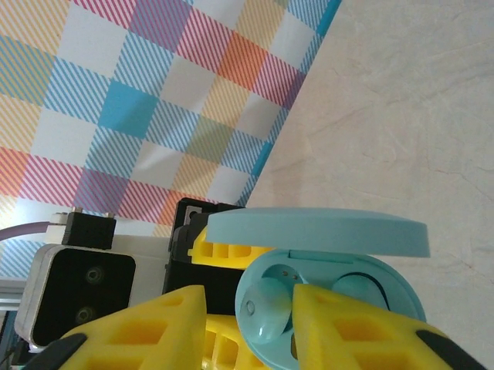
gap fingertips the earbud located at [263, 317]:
0.7 centimeters.
